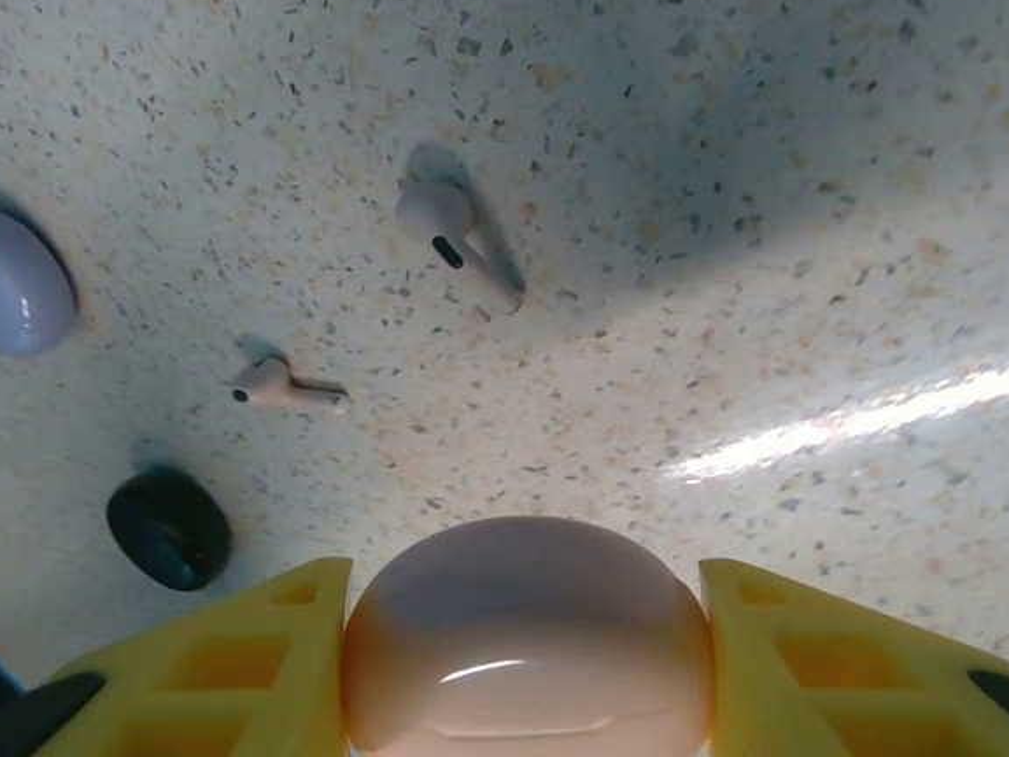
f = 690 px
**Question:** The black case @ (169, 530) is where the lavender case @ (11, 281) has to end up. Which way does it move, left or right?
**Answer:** right

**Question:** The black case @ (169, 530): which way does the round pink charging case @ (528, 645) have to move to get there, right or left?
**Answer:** left

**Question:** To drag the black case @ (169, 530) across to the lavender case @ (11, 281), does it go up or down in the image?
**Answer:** up

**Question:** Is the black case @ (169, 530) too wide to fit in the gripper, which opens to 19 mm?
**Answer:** yes

